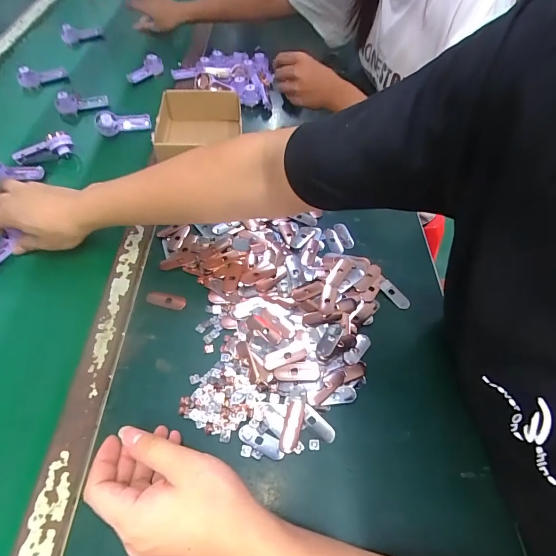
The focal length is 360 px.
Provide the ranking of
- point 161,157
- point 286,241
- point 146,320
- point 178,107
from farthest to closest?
1. point 178,107
2. point 161,157
3. point 286,241
4. point 146,320

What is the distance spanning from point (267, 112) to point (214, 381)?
0.56 metres

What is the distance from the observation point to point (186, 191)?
404mm

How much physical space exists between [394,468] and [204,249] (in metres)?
0.35

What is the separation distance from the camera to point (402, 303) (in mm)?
463

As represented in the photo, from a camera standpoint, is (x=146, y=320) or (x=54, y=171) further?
(x=54, y=171)

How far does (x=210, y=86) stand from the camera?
29.04 inches

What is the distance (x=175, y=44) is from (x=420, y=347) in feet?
3.07

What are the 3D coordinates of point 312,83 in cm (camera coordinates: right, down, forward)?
(5.8, -32.6, 63.3)

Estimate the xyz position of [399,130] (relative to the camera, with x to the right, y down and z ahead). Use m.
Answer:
(0.094, -0.112, 0.283)

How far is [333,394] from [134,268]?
0.30 m

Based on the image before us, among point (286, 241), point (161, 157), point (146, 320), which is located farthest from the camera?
point (161, 157)

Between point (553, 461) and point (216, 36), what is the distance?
103.6 centimetres

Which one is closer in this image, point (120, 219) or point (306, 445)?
point (306, 445)

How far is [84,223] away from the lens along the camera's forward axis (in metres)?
0.45

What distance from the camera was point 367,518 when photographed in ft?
1.05

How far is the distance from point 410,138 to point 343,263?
0.23 meters

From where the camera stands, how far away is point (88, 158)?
2.109 ft

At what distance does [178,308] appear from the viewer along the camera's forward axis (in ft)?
1.49

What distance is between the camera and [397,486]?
1.101 ft

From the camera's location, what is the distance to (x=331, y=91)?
647 millimetres

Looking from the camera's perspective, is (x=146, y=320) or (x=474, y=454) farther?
(x=146, y=320)

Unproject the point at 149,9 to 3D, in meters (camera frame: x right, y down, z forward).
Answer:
(-0.286, -0.597, 0.862)
